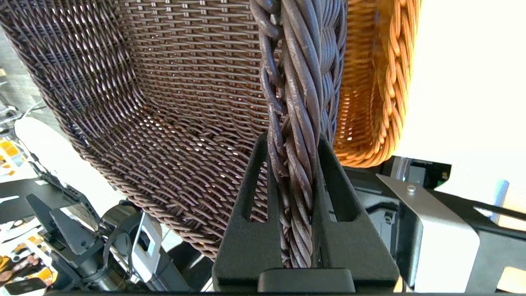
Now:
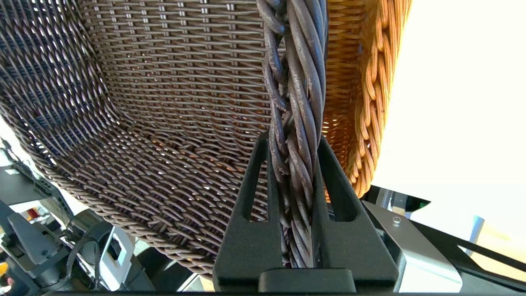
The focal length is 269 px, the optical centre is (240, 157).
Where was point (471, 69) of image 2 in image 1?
[465, 28]
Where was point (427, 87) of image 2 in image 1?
[423, 51]
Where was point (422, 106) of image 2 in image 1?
[421, 69]
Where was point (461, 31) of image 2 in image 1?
out of view
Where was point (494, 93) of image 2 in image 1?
[490, 48]
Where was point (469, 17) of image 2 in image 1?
out of view
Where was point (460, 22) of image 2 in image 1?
out of view
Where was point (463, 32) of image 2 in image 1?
out of view
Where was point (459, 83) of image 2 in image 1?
[454, 43]
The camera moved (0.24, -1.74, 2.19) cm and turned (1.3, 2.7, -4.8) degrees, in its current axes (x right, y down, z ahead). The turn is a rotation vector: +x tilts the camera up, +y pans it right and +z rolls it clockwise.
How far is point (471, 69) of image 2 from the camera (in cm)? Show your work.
In image 1: (465, 28)
Lens distortion: too large to triangulate
Depth by eye ≈ 20.3 cm
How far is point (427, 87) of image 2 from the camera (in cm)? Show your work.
In image 1: (423, 51)
Lens distortion: too large to triangulate
Depth by eye ≈ 22.3 cm
